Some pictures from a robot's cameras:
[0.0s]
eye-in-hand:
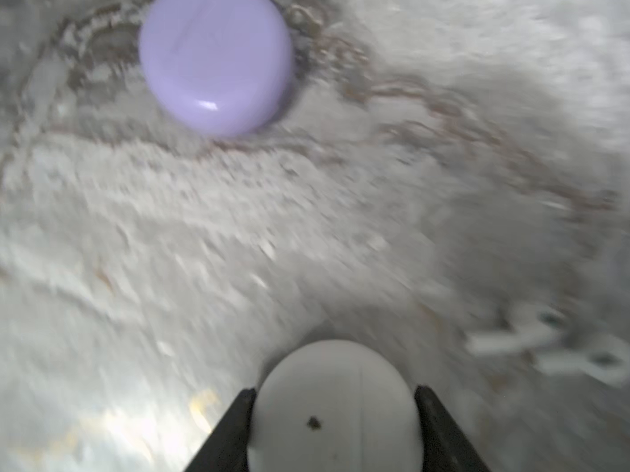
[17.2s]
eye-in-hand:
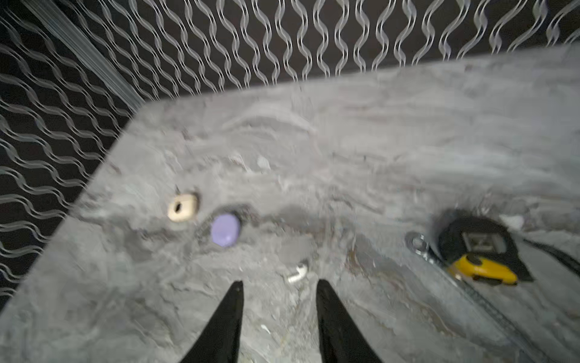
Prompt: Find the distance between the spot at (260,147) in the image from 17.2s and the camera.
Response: Maybe 421 millimeters.

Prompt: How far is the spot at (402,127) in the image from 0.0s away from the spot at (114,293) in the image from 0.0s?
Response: About 117 millimeters.

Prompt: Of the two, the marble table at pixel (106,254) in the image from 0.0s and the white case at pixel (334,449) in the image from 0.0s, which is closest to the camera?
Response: It's the white case.

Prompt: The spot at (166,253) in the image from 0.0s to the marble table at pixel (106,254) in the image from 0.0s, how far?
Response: The distance is about 20 millimeters.

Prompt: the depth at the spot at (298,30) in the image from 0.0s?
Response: Close to 119 millimeters.

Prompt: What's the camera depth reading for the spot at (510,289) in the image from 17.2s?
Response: 218 millimeters, roughly.

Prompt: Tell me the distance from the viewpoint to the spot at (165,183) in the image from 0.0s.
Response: 111 millimeters.

